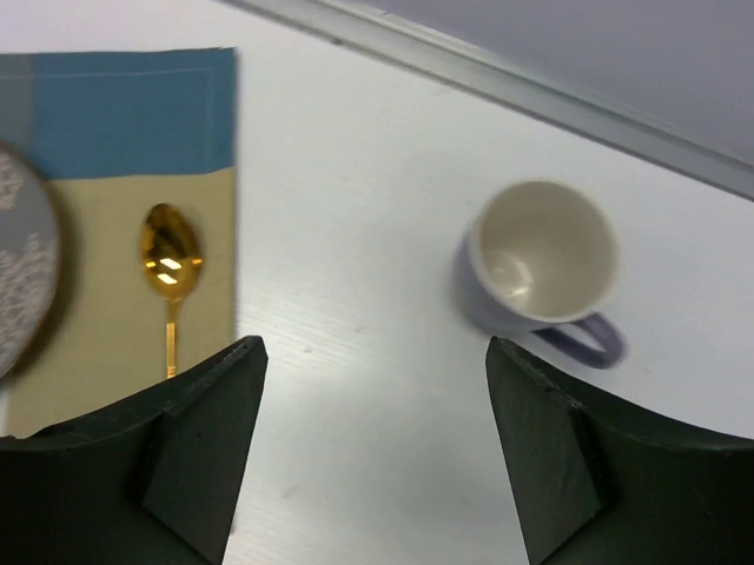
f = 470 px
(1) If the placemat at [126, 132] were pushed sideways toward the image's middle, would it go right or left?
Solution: right
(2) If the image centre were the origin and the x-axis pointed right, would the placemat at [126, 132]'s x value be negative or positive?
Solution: negative
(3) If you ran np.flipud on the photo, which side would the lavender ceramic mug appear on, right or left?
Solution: right
